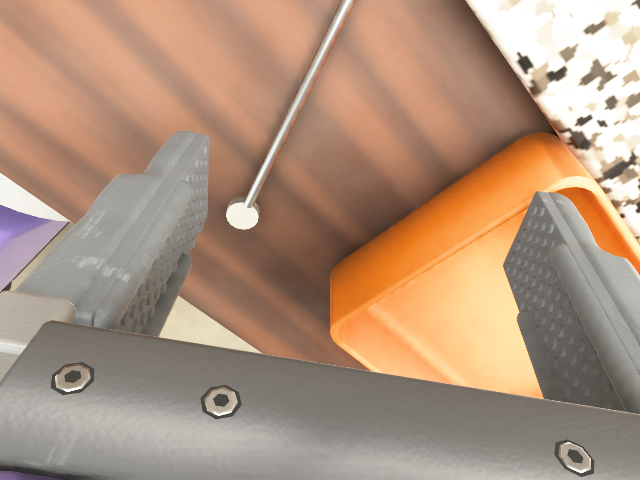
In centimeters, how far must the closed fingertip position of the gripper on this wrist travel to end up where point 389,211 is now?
4.1

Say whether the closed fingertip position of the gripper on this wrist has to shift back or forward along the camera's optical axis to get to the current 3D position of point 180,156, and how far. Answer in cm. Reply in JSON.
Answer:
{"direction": "back", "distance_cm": 2.2}

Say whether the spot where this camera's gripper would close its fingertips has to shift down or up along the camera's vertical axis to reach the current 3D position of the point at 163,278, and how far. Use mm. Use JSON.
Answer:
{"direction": "down", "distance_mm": 20}

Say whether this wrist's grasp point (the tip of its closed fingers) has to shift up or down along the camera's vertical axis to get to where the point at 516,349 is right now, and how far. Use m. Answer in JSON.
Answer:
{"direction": "down", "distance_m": 0.061}

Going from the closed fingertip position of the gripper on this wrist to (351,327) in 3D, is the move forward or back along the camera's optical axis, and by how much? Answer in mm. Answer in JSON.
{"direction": "forward", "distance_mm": 43}

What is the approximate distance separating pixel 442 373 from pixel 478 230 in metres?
0.106

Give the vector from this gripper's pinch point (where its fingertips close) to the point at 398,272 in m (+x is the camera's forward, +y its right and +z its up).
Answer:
(0.017, 0.013, -0.022)

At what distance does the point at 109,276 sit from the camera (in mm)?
90

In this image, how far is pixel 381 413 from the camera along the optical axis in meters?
0.063

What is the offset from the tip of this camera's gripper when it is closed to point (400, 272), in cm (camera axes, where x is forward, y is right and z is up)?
(1.7, 1.4, -2.2)

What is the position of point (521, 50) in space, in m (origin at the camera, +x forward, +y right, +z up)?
(0.143, 0.057, 0.053)

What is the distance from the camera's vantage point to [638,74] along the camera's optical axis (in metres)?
0.147

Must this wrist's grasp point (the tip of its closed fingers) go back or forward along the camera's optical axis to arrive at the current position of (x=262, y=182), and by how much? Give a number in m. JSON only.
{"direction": "forward", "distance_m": 0.027}

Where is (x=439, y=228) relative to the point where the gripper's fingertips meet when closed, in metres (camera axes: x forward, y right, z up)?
(0.017, 0.026, -0.007)

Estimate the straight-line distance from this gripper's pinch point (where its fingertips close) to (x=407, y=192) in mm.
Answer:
40

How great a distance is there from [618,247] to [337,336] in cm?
11.4

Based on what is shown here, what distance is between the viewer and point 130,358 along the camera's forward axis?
0.064 metres

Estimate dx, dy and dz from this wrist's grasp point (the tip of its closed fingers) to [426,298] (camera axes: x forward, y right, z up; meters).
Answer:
(0.062, 0.032, -0.036)

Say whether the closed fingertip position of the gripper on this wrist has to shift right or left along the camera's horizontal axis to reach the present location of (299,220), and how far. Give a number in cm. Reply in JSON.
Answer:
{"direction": "left", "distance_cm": 2.1}

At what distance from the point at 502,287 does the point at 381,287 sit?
0.220 feet
